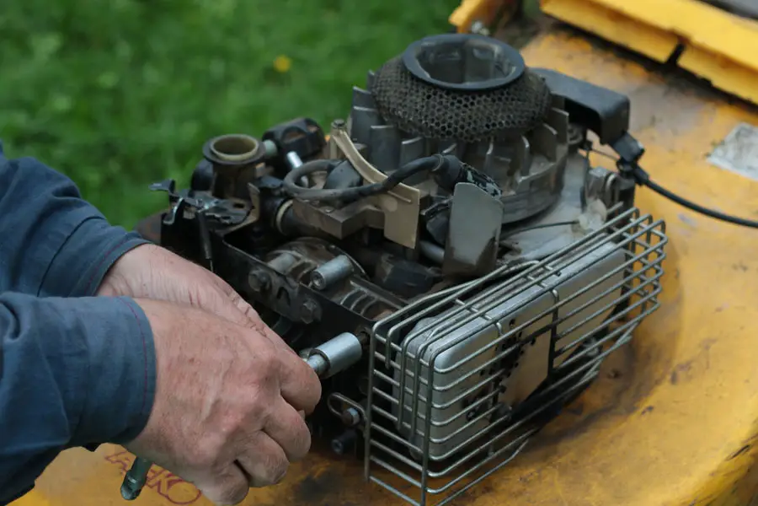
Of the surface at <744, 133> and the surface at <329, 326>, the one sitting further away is the surface at <744, 133>.
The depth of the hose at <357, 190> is 1128 mm.
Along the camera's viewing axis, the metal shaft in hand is 1076 mm out.
